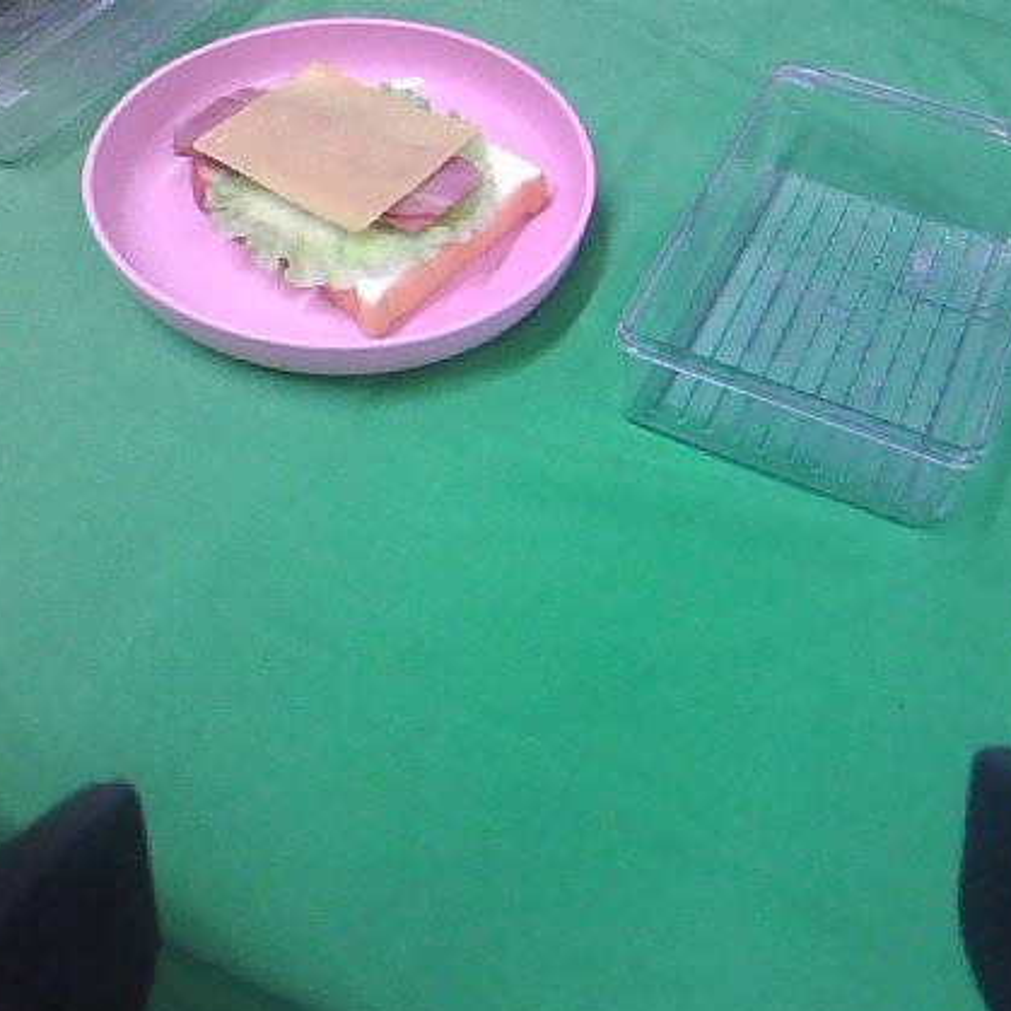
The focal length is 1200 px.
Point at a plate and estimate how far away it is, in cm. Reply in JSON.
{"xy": [179, 264], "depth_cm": 48.6}
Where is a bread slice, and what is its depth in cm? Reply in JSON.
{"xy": [377, 302], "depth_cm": 46.3}
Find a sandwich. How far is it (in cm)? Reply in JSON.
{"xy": [355, 191], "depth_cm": 47.9}
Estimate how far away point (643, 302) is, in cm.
44.0
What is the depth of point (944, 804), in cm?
37.5
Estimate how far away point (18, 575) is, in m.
0.408
